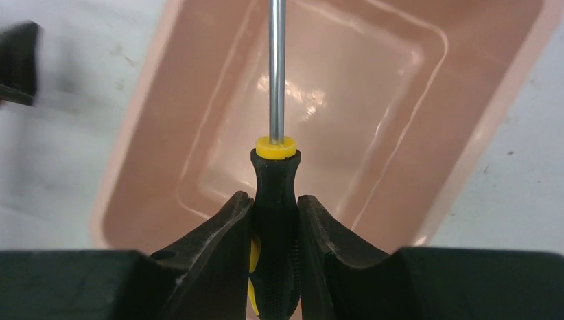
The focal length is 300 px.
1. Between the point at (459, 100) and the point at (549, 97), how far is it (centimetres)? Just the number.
17.2
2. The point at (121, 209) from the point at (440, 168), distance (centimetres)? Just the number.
23.1
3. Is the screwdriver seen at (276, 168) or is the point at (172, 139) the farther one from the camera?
point at (172, 139)
